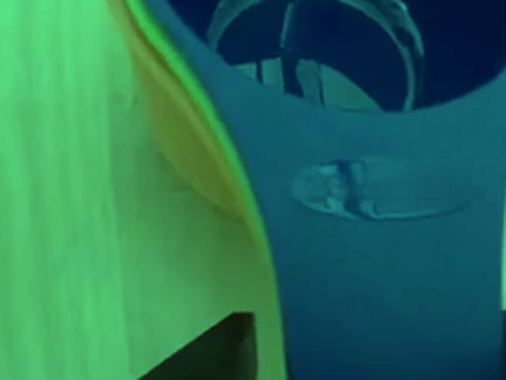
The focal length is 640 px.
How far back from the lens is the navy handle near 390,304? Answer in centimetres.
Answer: 8.5 centimetres
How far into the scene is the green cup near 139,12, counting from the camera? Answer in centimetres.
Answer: 9.8 centimetres
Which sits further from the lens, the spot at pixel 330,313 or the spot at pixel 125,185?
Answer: The spot at pixel 125,185
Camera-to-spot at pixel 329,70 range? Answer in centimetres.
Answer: 14.0 centimetres
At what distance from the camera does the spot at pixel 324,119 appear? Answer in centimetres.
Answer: 9.0 centimetres
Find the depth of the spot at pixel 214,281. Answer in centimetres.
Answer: 14.1 centimetres
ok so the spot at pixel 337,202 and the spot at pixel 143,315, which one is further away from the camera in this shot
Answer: The spot at pixel 143,315
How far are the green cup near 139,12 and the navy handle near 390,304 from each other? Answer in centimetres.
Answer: 5.6 centimetres
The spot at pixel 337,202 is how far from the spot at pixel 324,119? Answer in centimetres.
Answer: 1.2 centimetres
